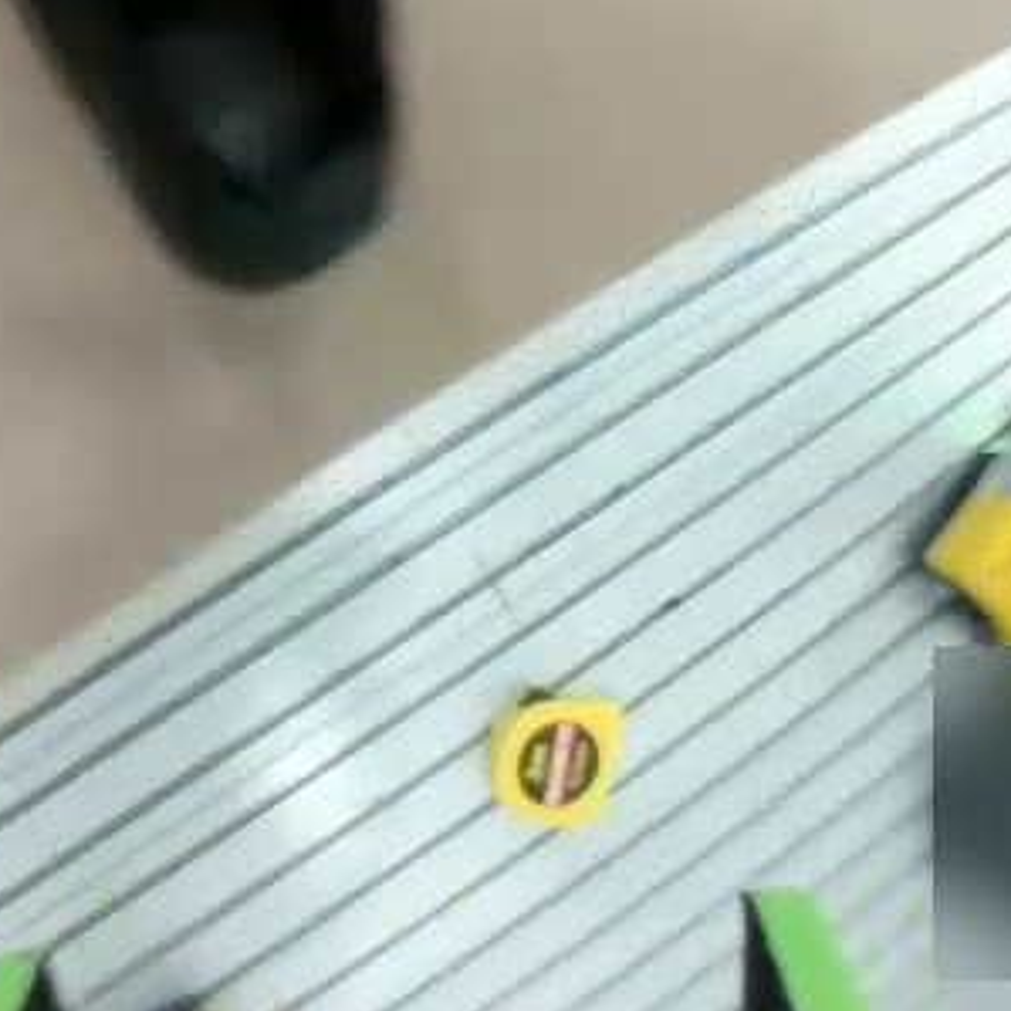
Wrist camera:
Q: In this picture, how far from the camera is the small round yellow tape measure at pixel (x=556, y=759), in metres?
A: 0.538 metres
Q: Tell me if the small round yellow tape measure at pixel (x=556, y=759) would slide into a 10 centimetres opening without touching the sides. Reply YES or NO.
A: YES
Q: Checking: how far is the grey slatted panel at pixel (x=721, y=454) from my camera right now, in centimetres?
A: 55.7 centimetres
